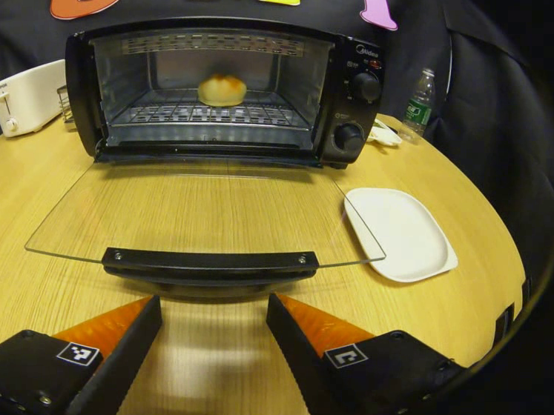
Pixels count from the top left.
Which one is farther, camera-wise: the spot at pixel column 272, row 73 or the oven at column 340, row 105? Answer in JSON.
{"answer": "spot at pixel column 272, row 73"}
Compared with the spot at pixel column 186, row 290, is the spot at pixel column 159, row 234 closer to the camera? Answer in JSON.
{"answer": false}
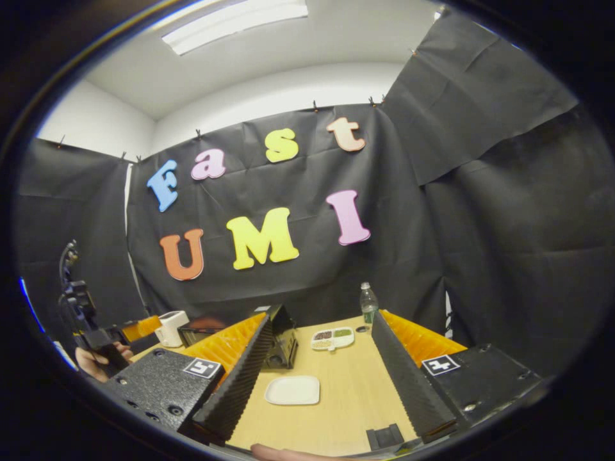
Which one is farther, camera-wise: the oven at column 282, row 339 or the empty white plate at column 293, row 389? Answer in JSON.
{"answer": "oven"}
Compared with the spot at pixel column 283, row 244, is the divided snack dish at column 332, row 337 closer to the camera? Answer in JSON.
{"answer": true}
